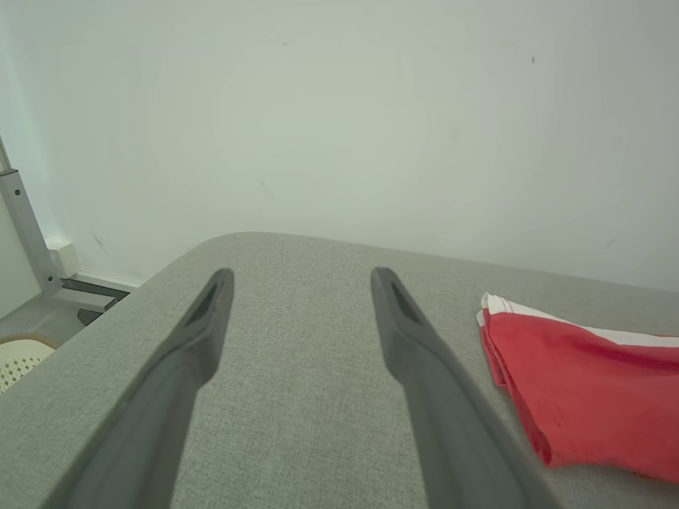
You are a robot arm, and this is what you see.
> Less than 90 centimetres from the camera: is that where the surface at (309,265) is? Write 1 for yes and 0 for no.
1
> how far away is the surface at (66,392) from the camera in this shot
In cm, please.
24.0
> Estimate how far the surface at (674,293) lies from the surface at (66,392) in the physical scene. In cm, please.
63.6
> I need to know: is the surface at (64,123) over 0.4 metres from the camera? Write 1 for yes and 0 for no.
1
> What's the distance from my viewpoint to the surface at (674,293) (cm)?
42.9
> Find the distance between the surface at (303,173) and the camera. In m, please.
0.634
